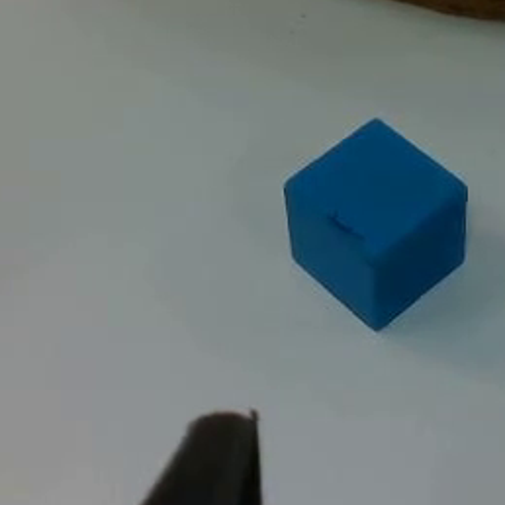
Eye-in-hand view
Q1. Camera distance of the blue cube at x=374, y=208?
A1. 43.4 cm or so.

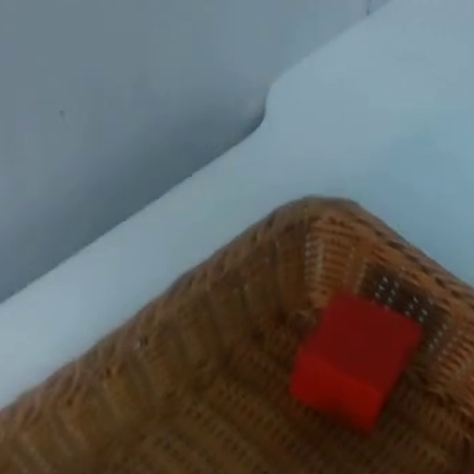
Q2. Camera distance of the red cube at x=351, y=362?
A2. 42.4 cm or so.

